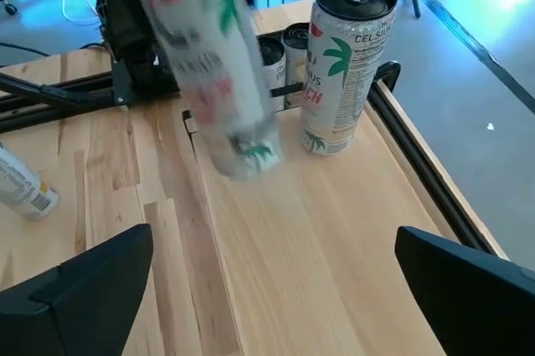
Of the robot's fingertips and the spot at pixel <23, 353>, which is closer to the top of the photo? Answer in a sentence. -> The robot's fingertips are nearer the top of the photo than the spot at pixel <23, 353>.
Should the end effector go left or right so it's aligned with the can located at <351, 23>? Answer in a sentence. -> For alignment with the can located at <351, 23>, the direction of travel is right.
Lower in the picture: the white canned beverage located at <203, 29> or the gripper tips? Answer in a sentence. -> The gripper tips are lower in the picture.
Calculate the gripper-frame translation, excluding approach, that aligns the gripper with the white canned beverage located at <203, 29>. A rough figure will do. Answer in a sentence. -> To aim the arm at the white canned beverage located at <203, 29>, jog it 37 mm to the left and 70 mm up.
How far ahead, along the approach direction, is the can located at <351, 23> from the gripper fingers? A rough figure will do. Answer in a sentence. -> The forward offset of the can located at <351, 23> from the gripper's fingertips along the gripper's pointing direction is 139 mm.
